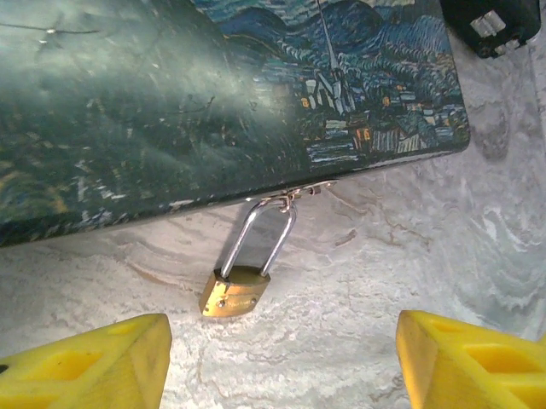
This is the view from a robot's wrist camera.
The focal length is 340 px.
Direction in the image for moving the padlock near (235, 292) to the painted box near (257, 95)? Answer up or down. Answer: up
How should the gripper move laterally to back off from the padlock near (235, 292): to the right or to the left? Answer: right
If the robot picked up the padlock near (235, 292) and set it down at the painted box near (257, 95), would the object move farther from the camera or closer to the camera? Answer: closer
